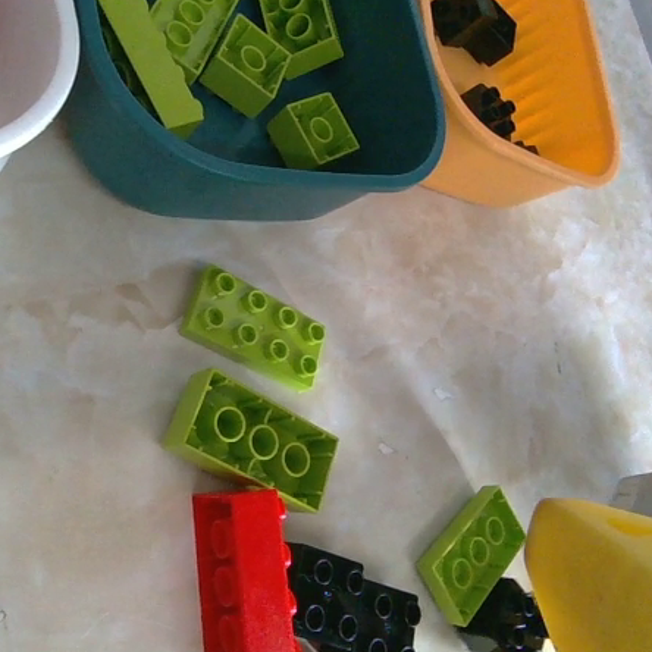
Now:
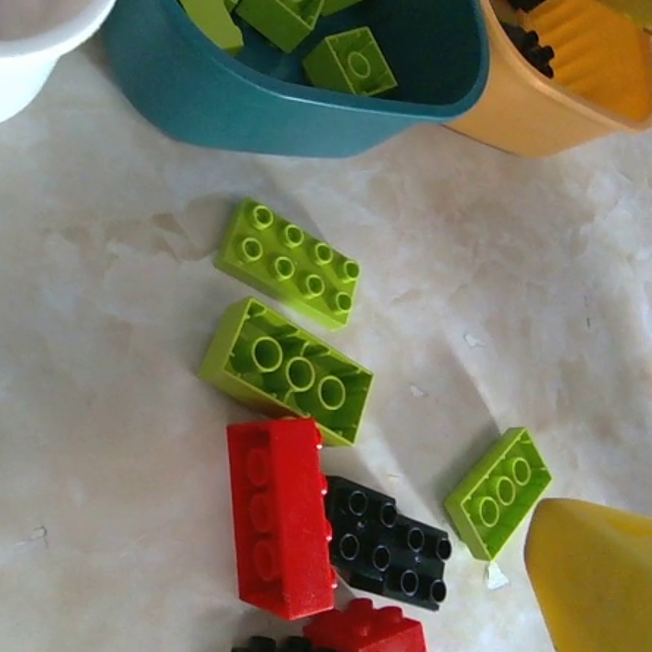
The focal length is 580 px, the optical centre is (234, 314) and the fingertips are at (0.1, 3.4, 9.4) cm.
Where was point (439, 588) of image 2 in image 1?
out of view
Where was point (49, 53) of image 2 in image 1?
[3, 148]
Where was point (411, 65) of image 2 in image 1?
[373, 127]
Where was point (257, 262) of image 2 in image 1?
[221, 329]
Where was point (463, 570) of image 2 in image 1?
[436, 636]
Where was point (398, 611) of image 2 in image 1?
out of view
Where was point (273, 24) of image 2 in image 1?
[236, 92]
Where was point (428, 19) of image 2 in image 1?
[386, 85]
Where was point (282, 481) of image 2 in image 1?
[244, 555]
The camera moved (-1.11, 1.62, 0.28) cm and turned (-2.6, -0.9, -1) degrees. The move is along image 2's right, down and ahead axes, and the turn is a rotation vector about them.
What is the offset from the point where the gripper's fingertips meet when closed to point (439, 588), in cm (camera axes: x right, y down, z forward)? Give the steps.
Match in image 1: out of view, so can't triangulate
Depth by eye ≈ 22.7 cm
Right of the camera = (x − centre x) × depth / focal length = (439 − 234) × 22.7 / 580 = 8.0 cm
Down from the camera = (y − centre y) × depth / focal length = (588 − 314) × 22.7 / 580 = 10.7 cm
From the fingertips = (right, down, depth) − fingertips = (8.0, 10.7, 22.7) − (0.1, 3.4, 9.4) = (7.9, 7.3, 13.3) cm
Between the fingers? no
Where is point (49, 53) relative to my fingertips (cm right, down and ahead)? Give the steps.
Match in image 1: (3, 148)
Lens distortion: small
With the camera's turn undone = (3, 148) rotated by (2.6, 0.9, 1) degrees = (13, 116)
Disparity in y = 116 − 53 = 63 px
Pixels from centre = 116 − 314 = -198 px
Depth = (focal length × move down − pixels from centre × move ahead) / disparity = (580 × 1.62 − (-198) × 0.28) / 63 = (939.6 − (-55.44)) / 63 = 995.04 / 63 = 15.8 cm
Right of the camera = (x − centre x) × depth / focal length = (49 − 234) × 15.8 / 580 = -5.0 cm
Down from the camera = (y − centre y) × depth / focal length = (53 − 314) × 15.8 / 580 = -7.1 cm
From the fingertips = (right, down, depth) − fingertips = (-5.0, -7.1, 15.8) − (0.1, 3.4, 9.4) = (-5.1, -10.5, 6.4) cm
Between the fingers? no
